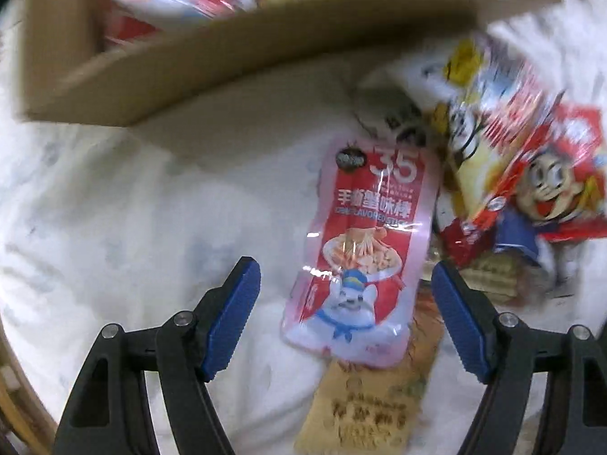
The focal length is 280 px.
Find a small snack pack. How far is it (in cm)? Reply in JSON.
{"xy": [349, 307], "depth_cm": 11.8}
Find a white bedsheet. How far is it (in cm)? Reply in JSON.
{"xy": [158, 203], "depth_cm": 11.8}
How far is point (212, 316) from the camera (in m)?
0.070
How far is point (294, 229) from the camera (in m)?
0.131
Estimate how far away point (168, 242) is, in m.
0.116
